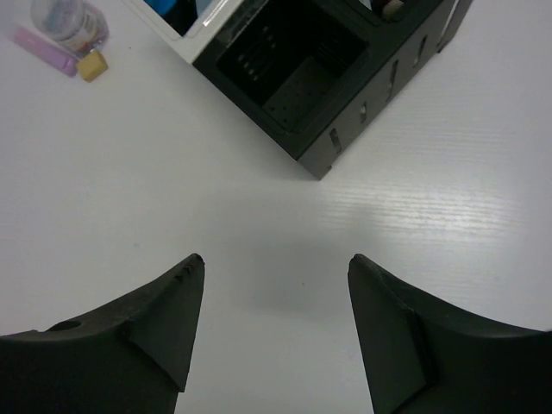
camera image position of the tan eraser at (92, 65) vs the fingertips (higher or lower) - Higher
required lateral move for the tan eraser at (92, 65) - Left
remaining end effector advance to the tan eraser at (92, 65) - 317 millimetres
